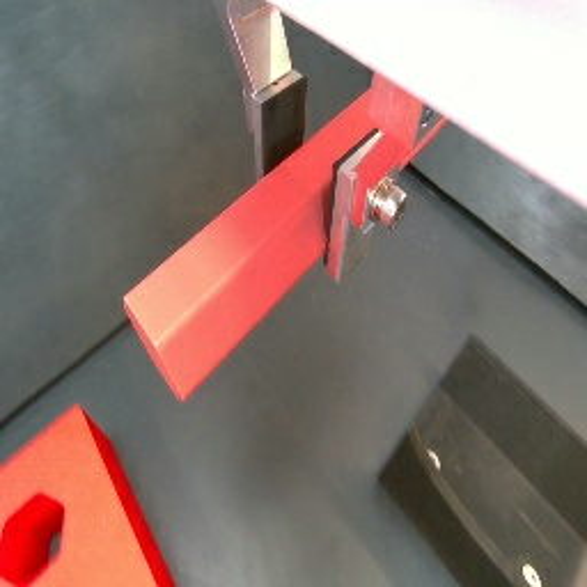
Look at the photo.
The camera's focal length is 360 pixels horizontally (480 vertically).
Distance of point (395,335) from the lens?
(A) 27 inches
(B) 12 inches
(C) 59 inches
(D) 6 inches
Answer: (B) 12 inches
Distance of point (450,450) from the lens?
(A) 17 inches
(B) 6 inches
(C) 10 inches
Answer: (C) 10 inches
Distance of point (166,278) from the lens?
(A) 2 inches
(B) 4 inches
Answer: (B) 4 inches
